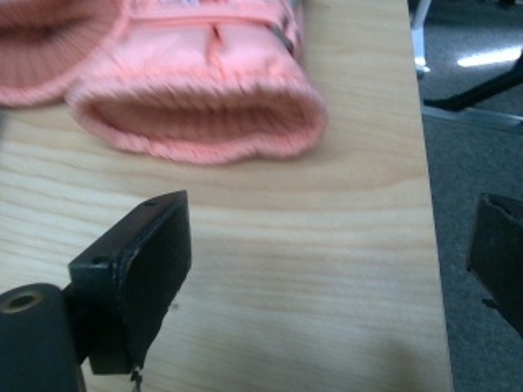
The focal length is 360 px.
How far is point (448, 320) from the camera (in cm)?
73.5
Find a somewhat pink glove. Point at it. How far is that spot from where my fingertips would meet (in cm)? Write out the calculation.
Where the fingertips would meet: at (321, 216), depth ≈ 11.2 cm
Somewhat pink glove: at (198, 95), depth ≈ 12.7 cm
Ahead = object depth - fingertip depth = 12.7 - 11.2 = 1.5 cm
Right of the fingertips ≈ -4.3 cm
Down from the fingertips ≈ -4.3 cm
Straight-line distance = √(ahead² + right² + down²) = √(1.5² + (-4.3)² + (-4.3)²) = 6.3 cm
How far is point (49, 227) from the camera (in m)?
0.134
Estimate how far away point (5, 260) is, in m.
0.125
